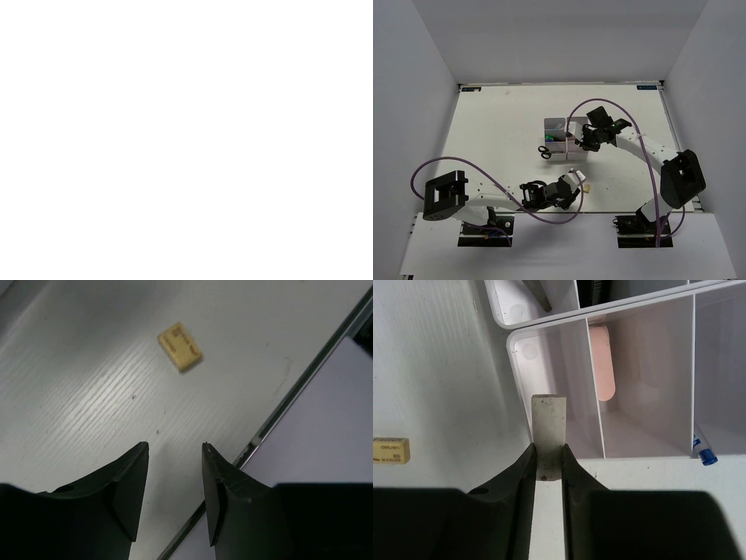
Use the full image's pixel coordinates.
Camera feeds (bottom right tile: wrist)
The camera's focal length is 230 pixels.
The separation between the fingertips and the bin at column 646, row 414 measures 8.8 cm.
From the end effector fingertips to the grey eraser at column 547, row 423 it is 2.1 cm.
